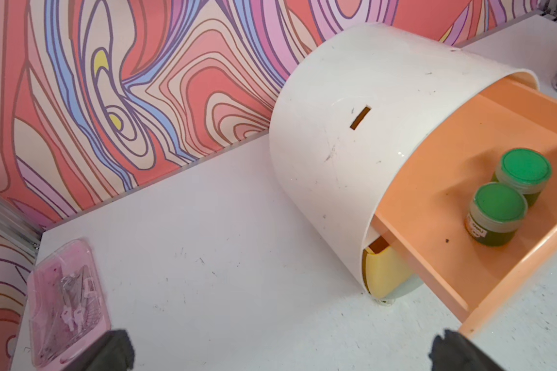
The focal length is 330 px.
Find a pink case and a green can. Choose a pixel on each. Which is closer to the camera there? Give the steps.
Pink case: pixel (65, 287), depth ≈ 52.2 cm
Green can: pixel (498, 210), depth ≈ 23.0 cm
Depths: 23.0 < 52.2
Closer: green can
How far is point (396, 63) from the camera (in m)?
0.290
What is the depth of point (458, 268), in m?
0.241
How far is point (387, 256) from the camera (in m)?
0.291
